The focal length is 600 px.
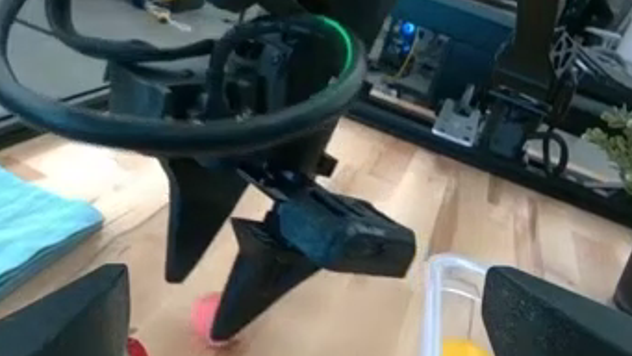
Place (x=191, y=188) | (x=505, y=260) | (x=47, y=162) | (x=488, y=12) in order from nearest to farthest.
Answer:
1. (x=191, y=188)
2. (x=47, y=162)
3. (x=505, y=260)
4. (x=488, y=12)

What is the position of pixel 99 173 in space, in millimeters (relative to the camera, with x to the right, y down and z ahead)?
(-172, -4, 461)

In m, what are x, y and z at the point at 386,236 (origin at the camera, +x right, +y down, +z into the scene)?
(0.026, 0.022, 0.234)

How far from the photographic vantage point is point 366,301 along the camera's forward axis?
0.419 meters

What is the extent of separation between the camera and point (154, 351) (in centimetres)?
30.9

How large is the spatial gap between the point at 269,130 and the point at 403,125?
66.3cm

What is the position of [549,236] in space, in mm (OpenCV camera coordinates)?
(244, 62, 659)

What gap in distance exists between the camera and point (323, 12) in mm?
252

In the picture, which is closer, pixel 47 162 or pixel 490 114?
pixel 47 162

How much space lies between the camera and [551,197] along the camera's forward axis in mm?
770

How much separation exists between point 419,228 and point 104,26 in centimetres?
329.4

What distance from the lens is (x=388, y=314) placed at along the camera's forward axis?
0.413 metres

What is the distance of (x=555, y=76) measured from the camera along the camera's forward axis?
0.678 m

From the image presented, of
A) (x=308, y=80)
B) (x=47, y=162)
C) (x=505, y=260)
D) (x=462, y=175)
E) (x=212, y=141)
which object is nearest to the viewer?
(x=212, y=141)

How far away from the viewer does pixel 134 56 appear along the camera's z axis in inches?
9.49

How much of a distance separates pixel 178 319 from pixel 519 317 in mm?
271

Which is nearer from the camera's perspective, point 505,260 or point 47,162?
point 47,162

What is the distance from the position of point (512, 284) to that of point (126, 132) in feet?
0.316

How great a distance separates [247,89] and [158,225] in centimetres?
21.3

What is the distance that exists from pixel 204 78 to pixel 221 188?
0.102 m

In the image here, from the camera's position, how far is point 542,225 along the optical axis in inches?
26.74

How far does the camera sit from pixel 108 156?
0.492 metres

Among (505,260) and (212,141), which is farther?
(505,260)
